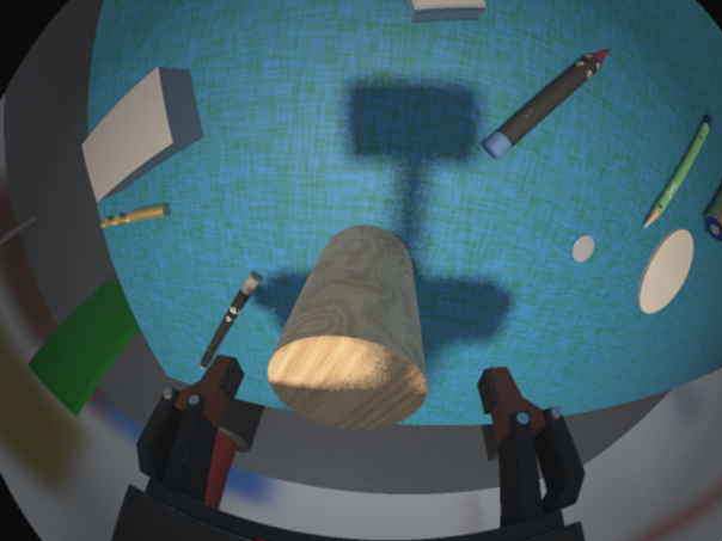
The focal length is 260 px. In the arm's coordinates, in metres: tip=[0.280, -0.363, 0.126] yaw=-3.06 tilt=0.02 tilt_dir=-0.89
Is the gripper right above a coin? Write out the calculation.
Coin: at (582, 247)
Spot straight below the gripper: (367, 284)
Error right in the image ≈ 0.137 m
Error up in the image ≈ 0.035 m
Image right, in the arm's axes = (cos(yaw), sin(yaw)) = (cos(-3.06), sin(-3.06)) = (-0.997, -0.082)
Image up, in the arm's axes = (-sin(yaw), cos(yaw)) = (0.082, -0.997)
Move = error right × image right + error up × image up = 0.137 × (-0.997, -0.082) + 0.035 × (0.082, -0.997) = (-0.134, -0.046) m
Target = tip + move = (0.280, -0.363) + (-0.134, -0.046) = (0.146, -0.409) m
Length of the move = √((-0.134)² + (-0.046)²) = 0.142 m
Lined up (within 0.02 m)? 0.142 ≥ 0.02, so no
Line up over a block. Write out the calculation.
Block: at (145, 131)
Spot straight below the gripper: (367, 284)
Error right in the image ≈ -0.114 m
Error up in the image ≈ 0.107 m
Image right, in the arm's axes = (cos(yaw), sin(yaw)) = (cos(-3.06), sin(-3.06)) = (-0.997, -0.082)
Image up, in the arm's axes = (-sin(yaw), cos(yaw)) = (0.082, -0.997)
Move = error right × image right + error up × image up = -0.114 × (-0.997, -0.082) + 0.107 × (0.082, -0.997) = (0.122, -0.097) m
Target = tip + move = (0.280, -0.363) + (0.122, -0.097) = (0.402, -0.460) m
Length of the move = √(0.122² + (-0.097)²) = 0.156 m
Lined up already (within 0.02 m)? 0.156 ≥ 0.02, so no
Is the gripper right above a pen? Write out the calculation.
Pen: at (231, 317)
Spot straight below the gripper: (367, 284)
Error right in the image ≈ -0.097 m
Error up in the image ≈ -0.025 m
Image right, in the arm's axes = (cos(yaw), sin(yaw)) = (cos(-3.06), sin(-3.06)) = (-0.997, -0.082)
Image up, in the arm's axes = (-sin(yaw), cos(yaw)) = (0.082, -0.997)
Move = error right × image right + error up × image up = -0.097 × (-0.997, -0.082) + (-0.025) × (0.082, -0.997) = (0.095, 0.033) m
Target = tip + move = (0.280, -0.363) + (0.095, 0.033) = (0.375, -0.330) m
Length of the move = √(0.095² + 0.033²) = 0.101 m
Lined up (within 0.02 m)? 0.101 ≥ 0.02, so no
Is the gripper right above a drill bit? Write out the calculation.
Drill bit: at (138, 215)
Spot straight below the gripper: (367, 284)
Error right in the image ≈ -0.161 m
Error up in the image ≈ 0.057 m
Image right, in the arm's axes = (cos(yaw), sin(yaw)) = (cos(-3.06), sin(-3.06)) = (-0.997, -0.082)
Image up, in the arm's axes = (-sin(yaw), cos(yaw)) = (0.082, -0.997)
Move = error right × image right + error up × image up = -0.161 × (-0.997, -0.082) + 0.057 × (0.082, -0.997) = (0.165, -0.044) m
Target = tip + move = (0.280, -0.363) + (0.165, -0.044) = (0.445, -0.407) m
Length of the move = √(0.165² + (-0.044)²) = 0.171 m
Lined up (within 0.02 m)? 0.171 ≥ 0.02, so no
